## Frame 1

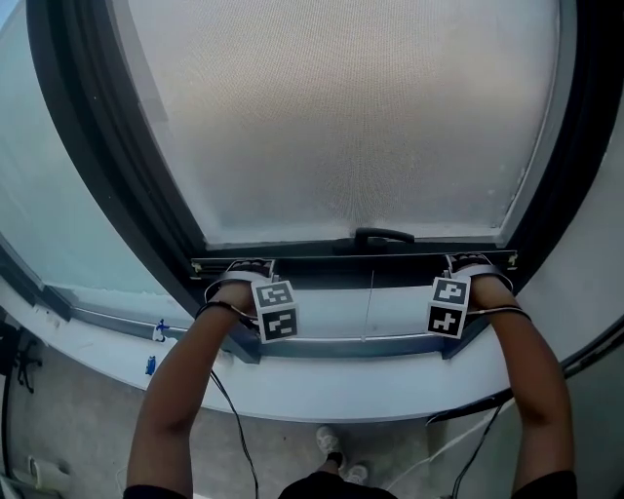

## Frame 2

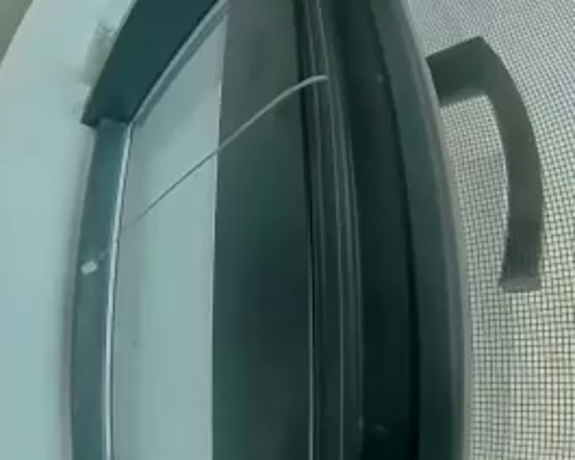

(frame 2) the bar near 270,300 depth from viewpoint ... 0.126 m
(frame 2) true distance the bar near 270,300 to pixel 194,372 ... 0.320 m
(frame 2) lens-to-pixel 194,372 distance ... 0.383 m
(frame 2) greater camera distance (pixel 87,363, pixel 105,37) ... Pixel 105,37
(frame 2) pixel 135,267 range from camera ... 0.588 m
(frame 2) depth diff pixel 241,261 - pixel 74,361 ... -0.418 m
